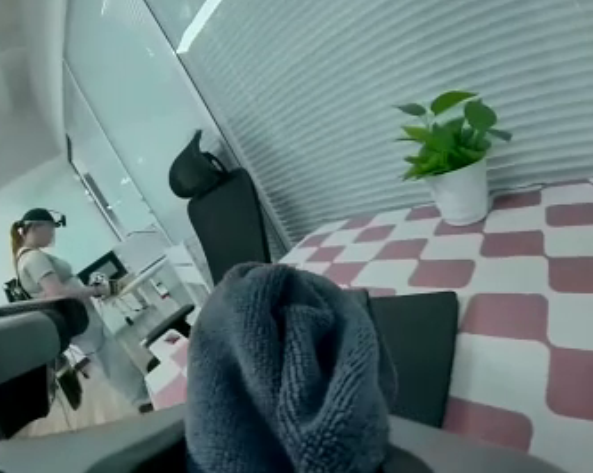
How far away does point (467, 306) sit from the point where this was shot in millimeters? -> Roughly 267 mm
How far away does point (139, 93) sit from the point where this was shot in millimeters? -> Roughly 999 mm
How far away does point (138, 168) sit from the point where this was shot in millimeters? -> Roughly 1408 mm
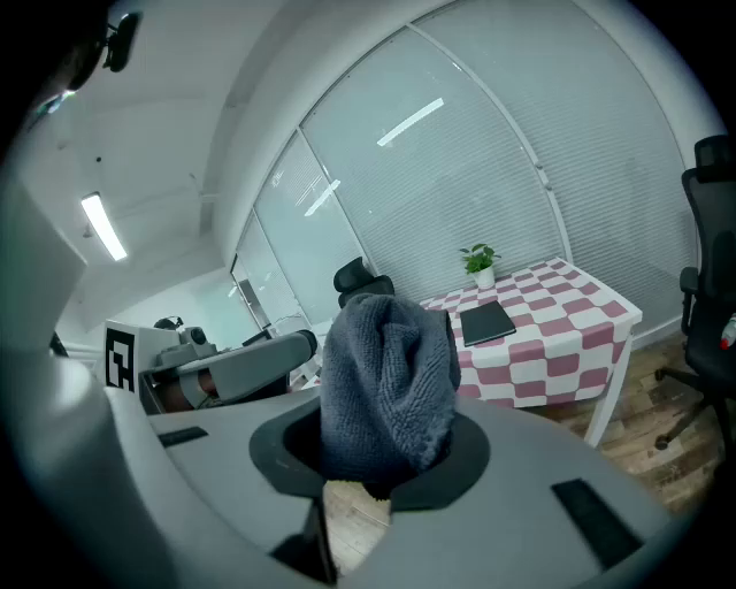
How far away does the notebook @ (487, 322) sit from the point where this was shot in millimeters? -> Roughly 477 mm
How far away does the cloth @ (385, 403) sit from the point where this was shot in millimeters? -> Roughly 64 mm
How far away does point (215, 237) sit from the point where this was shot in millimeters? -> Roughly 2601 mm
